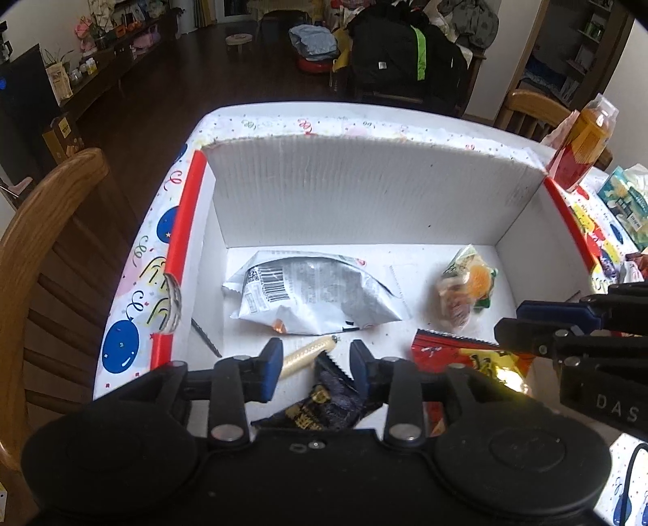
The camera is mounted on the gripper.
The depth of point <83, 228> exceeds that of point <393, 147> by 0.169 metres.
The distance between the camera and point <393, 269> comes out to 0.259 metres.
The straight-line distance between point <463, 353> and point <393, 269> is 0.103 metres.
How much farther point <484, 277> is than point <378, 471> from the camera: 0.175 metres.
distance from point <378, 471> to point <484, 277> is roughly 0.219 metres
Point <216, 198> lies at roughly 0.207 metres from the camera.
The 3D distance between point <83, 228> and point <393, 147> comes to 0.444 metres.
The camera sees point <463, 353> at a depth of 0.179 metres.
